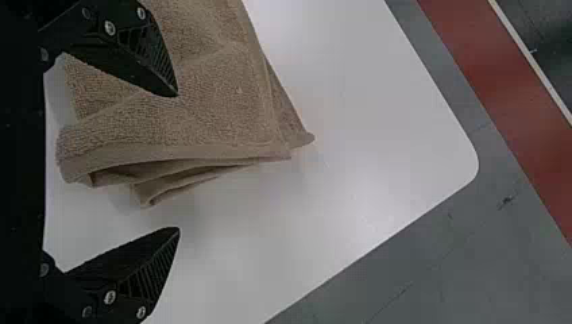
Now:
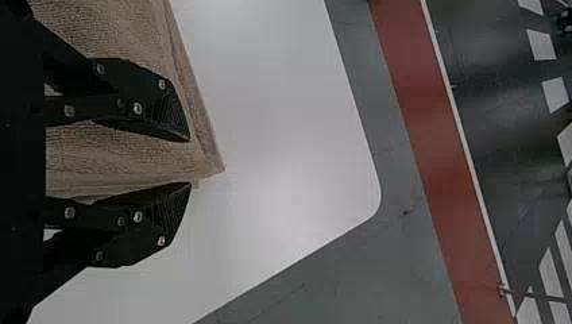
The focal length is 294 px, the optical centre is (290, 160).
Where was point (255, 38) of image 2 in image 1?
[318, 28]
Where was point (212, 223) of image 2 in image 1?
[314, 194]
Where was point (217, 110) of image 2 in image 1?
[299, 94]
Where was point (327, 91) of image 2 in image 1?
[395, 62]
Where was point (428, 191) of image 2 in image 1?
[529, 171]
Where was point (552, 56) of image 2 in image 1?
out of view
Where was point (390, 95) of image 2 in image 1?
[457, 77]
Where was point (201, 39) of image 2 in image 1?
[273, 39]
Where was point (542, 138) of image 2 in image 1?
out of view
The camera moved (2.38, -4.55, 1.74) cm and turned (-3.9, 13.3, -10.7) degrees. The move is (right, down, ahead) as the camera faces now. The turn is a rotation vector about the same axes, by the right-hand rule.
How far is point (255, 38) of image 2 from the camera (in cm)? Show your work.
In image 1: (318, 28)
Lens distortion: small
With the camera's turn undone = (318, 28) rotated by (3.9, -13.3, 10.7) degrees = (276, 5)
Disparity in y = 5 - 38 = -33 px
Pixels from centre = 5 - 160 = -155 px
Depth = (focal length × move down - pixels from centre × move ahead) / disparity = (294 × (-4.55) - (-155) × 1.74) / (-33) = (-1337.7 - (-269.7)) / (-33) = -1068 / (-33) = 32.4 cm
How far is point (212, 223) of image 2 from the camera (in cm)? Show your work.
In image 1: (314, 194)
Lens distortion: small
With the camera's turn undone = (314, 194) rotated by (3.9, -13.3, 10.7) degrees = (241, 172)
Disparity in y = 172 - 223 = -51 px
Pixels from centre = 172 - 160 = 12 px
Depth = (focal length × move down - pixels from centre × move ahead) / disparity = (294 × (-4.55) - 12 × 1.74) / (-51) = (-1337.7 - 20.88) / (-51) = -1358.58 / (-51) = 26.6 cm
